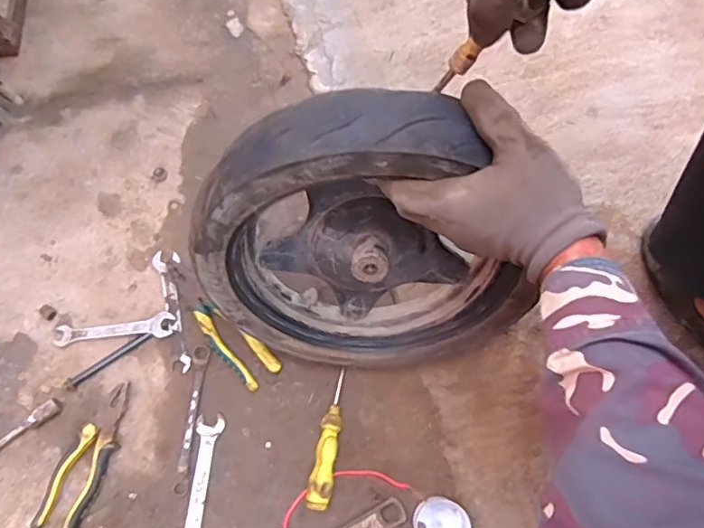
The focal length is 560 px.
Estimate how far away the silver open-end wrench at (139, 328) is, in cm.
70.5
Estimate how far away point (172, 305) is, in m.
0.708
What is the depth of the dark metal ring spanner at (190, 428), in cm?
68.2
